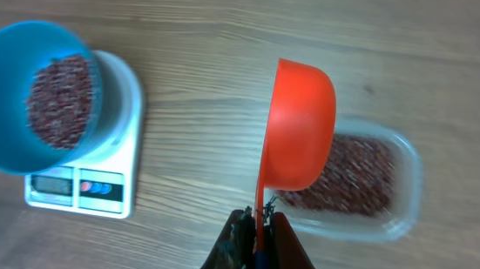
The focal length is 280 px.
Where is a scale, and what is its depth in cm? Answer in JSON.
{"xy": [88, 187], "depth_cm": 37.5}
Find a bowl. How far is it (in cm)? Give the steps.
Pixel: (31, 42)
Edge pixels: (46, 22), (46, 169)
Span in the image = 169 - 22 = 147 px
Actual span: about 16.4 cm
Distance = focal length * actual span / span in the image = 280 * 16.4 / 147 = 31.2 cm
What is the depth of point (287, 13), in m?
0.379
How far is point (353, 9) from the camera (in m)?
0.370
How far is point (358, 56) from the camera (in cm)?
36.6
